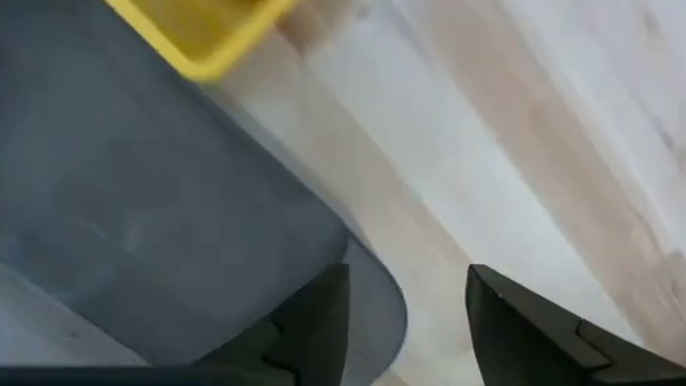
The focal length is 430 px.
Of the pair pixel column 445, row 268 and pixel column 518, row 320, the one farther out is pixel column 445, row 268.
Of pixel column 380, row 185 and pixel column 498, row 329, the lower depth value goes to pixel column 498, row 329.
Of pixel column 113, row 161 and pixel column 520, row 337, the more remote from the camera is pixel column 113, row 161.
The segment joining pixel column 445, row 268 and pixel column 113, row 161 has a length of 15.9 cm.
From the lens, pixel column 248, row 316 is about 21.1 cm away.
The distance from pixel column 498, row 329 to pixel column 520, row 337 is 0.9 cm.
